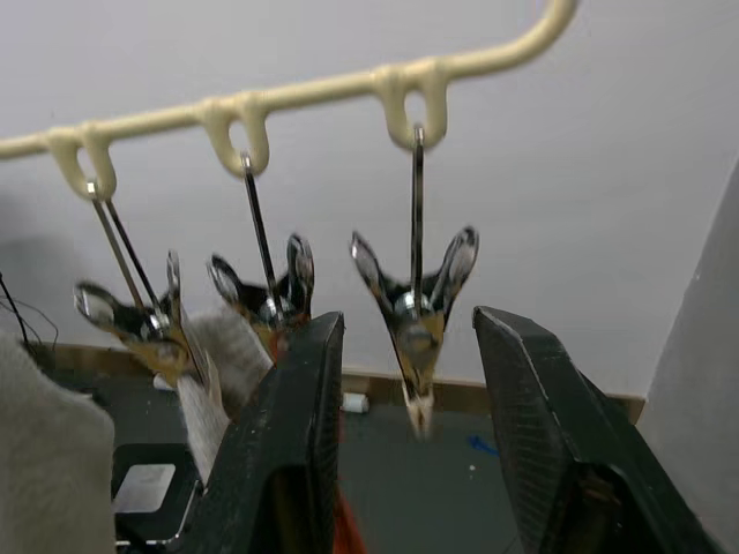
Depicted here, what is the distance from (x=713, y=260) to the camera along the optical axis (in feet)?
2.404

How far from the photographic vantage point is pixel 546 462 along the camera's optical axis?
0.219 feet

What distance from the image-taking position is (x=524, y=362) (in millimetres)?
76

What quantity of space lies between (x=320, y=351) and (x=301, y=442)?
1.9 centimetres

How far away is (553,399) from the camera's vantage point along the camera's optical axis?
68 mm

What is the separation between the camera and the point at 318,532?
0.217 feet

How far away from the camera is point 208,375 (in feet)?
0.558

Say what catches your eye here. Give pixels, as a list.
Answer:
- end clip (412, 313)

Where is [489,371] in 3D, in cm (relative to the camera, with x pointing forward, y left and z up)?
(9.9, -2.6, -2.1)

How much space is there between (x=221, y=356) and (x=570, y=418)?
0.440 ft

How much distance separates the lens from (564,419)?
0.065 m

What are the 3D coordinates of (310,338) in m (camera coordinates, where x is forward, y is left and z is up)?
(0.084, 0.011, -0.012)

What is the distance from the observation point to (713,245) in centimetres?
72.6
